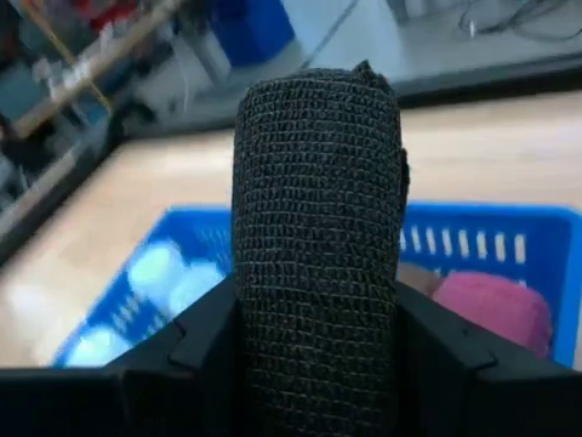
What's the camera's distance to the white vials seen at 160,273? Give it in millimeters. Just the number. 225
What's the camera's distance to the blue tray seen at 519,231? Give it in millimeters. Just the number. 158
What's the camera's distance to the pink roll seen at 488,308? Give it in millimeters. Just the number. 135
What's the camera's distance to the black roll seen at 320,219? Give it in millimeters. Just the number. 84
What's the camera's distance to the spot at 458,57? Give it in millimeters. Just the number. 1962
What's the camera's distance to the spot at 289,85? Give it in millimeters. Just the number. 91
